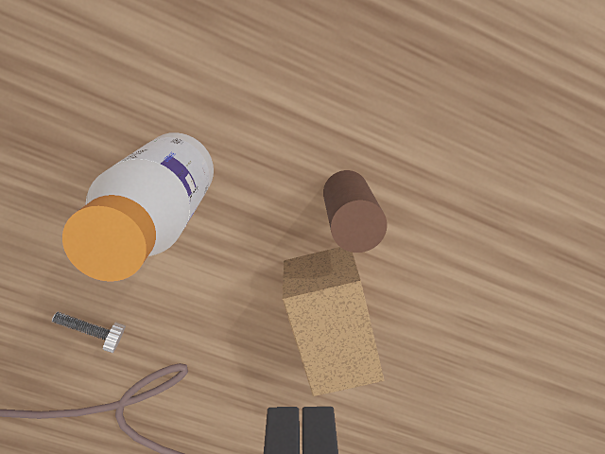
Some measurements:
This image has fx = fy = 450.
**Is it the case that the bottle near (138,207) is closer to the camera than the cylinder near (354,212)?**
yes

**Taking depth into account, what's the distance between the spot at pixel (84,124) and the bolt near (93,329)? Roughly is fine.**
about 13 cm

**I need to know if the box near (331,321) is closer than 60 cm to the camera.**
yes

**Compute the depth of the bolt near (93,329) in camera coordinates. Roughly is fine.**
about 30 cm

